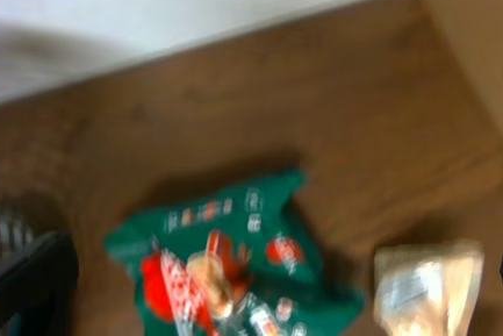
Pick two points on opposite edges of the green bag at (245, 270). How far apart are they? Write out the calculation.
True size ≈ 20.4 cm
Edges: (137, 304), (318, 249)
Apparent size = √((318 - 137)² + (304 - 249)²) = 189 px
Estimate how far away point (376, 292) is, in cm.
40.1
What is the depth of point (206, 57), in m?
0.559
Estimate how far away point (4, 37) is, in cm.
43.3
